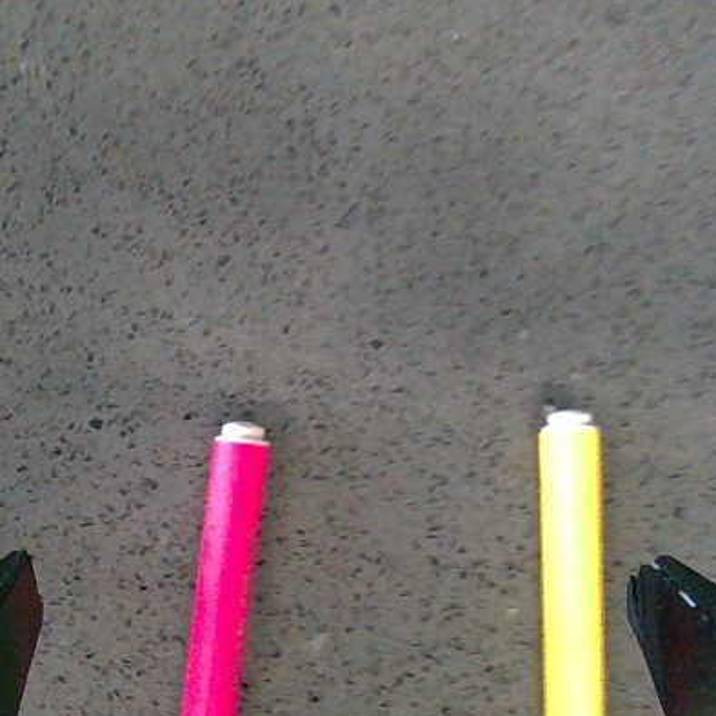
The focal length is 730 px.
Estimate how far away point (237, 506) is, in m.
0.20
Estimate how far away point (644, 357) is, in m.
0.21
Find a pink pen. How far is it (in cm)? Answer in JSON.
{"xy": [235, 497], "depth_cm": 19.9}
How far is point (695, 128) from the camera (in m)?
0.22
